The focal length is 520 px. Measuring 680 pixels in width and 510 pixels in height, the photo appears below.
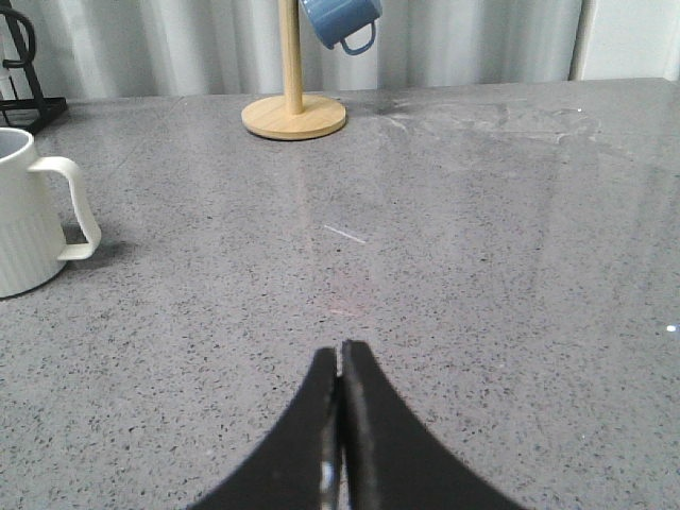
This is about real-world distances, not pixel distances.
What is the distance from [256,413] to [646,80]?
0.732 m

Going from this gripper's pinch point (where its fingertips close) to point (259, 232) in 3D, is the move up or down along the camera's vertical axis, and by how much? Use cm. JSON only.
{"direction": "up", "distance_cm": 4.1}

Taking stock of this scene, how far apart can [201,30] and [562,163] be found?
492 millimetres

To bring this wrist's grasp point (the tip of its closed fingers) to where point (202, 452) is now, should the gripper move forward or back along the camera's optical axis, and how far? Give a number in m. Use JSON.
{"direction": "forward", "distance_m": 0.139}

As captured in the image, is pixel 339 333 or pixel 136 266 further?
pixel 136 266

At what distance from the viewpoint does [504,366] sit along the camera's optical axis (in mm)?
295

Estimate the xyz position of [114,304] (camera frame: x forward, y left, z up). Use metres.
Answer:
(0.354, 0.149, -0.041)

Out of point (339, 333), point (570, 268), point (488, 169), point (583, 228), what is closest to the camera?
point (339, 333)

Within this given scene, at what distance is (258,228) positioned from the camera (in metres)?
0.432

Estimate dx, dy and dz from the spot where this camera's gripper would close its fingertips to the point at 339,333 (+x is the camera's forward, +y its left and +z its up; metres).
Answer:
(0.206, 0.001, -0.024)

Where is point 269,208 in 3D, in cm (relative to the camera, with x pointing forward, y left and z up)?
(46.1, 5.9, 3.0)

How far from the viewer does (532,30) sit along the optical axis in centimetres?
73.3

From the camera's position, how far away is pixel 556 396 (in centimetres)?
27.6

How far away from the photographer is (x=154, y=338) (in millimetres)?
324

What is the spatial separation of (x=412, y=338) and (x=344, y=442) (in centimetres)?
23.1

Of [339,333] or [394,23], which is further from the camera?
[394,23]

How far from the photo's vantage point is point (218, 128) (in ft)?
2.090

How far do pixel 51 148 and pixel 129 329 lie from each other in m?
0.366

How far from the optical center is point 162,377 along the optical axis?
11.68 inches

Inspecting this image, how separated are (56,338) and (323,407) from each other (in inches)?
11.71

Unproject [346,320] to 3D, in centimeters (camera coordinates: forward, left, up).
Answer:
(33.2, -0.7, -4.9)

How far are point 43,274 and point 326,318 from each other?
0.206 m

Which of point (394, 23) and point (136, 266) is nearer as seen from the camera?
point (136, 266)

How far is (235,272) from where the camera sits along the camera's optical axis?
1.247ft

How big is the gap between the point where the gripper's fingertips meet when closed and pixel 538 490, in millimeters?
164

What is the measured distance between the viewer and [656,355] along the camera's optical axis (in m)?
0.299

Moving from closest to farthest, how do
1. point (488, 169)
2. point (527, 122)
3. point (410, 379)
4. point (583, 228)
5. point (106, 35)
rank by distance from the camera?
point (410, 379)
point (583, 228)
point (488, 169)
point (527, 122)
point (106, 35)
